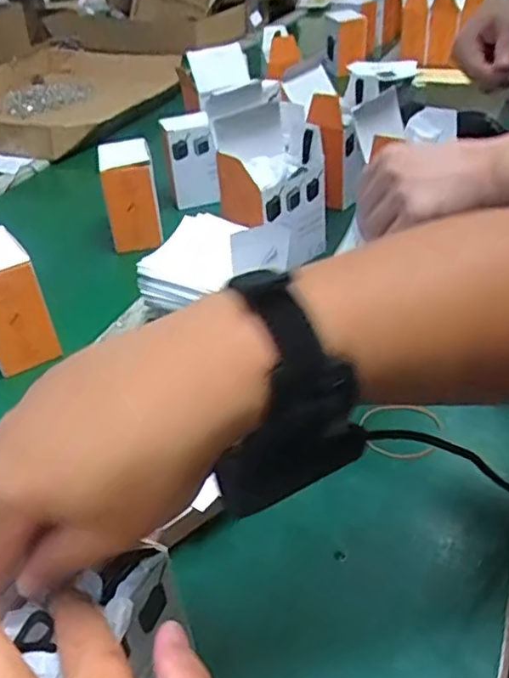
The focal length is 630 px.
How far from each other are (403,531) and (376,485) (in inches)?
1.79

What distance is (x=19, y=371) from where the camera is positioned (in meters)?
0.635

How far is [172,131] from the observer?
2.755 feet

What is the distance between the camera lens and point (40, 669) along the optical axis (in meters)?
0.257

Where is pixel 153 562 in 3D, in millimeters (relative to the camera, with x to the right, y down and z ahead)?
(-50, 110, 302)

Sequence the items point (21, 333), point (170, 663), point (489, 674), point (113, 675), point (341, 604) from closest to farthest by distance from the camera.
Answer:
point (113, 675) < point (170, 663) < point (489, 674) < point (341, 604) < point (21, 333)

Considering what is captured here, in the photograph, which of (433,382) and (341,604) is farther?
(341,604)

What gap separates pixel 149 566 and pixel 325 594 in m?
0.156

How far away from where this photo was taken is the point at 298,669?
14.32 inches

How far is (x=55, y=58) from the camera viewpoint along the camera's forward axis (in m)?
1.462

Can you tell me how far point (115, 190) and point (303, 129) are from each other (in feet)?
0.781

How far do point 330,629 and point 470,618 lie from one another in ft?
0.291

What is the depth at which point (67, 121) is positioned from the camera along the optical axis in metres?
1.238

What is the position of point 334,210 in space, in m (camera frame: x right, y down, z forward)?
(0.112, -0.179, 0.893)

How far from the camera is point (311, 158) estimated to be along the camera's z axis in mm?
721

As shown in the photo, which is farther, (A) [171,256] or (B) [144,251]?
(B) [144,251]

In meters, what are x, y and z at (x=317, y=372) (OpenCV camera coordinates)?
(0.024, 0.013, 0.235)

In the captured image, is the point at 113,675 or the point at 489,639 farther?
the point at 489,639

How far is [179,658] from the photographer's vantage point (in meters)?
0.263

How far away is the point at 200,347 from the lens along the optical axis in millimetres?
227

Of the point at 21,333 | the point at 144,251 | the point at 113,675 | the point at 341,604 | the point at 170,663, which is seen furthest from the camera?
the point at 144,251

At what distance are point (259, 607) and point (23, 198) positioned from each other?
2.722 ft

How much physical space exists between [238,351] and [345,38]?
1.268 meters
